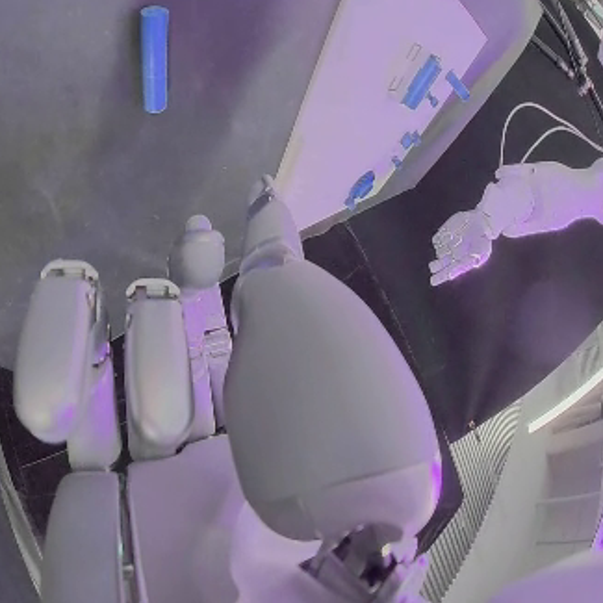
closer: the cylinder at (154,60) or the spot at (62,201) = The cylinder at (154,60).
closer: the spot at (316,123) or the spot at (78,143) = The spot at (78,143).
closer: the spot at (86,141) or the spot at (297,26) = The spot at (86,141).
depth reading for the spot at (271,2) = 4.5 in.
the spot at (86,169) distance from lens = 4.6 in.
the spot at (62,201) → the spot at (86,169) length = 1.2 in.
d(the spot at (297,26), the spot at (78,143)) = 6.5 in.
